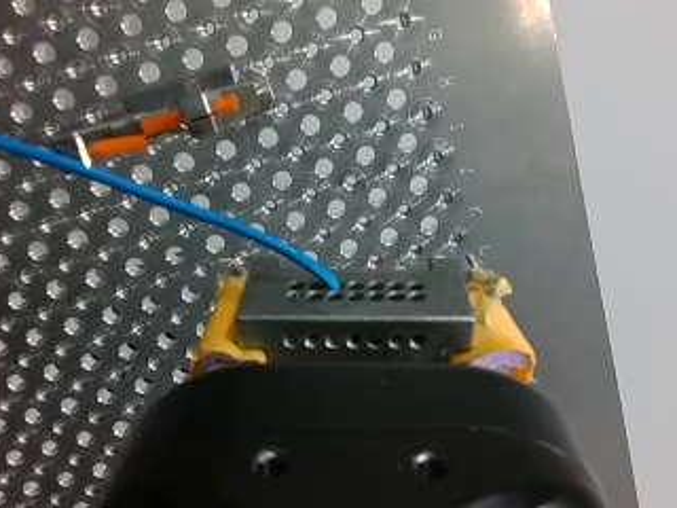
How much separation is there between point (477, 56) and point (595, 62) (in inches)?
2.48

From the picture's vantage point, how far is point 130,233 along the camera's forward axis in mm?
310

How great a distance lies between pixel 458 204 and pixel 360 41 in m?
0.093

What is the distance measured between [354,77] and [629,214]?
0.166 meters

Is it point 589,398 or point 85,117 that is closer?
point 85,117

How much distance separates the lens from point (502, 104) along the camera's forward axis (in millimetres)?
310

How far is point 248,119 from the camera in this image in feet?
0.989

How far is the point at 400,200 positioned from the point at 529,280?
0.083 meters

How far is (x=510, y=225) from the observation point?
12.94 inches

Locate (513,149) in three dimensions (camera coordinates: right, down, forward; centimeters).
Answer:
(8.7, -5.2, 31.7)

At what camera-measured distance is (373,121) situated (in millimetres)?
313

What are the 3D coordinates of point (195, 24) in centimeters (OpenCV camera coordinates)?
(-6.2, -9.9, 28.1)

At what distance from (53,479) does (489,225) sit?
0.268 meters

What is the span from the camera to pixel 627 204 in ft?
1.116

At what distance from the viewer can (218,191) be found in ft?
1.049

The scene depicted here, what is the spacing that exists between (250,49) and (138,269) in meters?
0.118

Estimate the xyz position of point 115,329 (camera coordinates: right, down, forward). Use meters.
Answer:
(-0.111, 0.038, 0.321)

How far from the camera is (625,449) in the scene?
0.372 metres

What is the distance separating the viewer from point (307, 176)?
12.68 inches
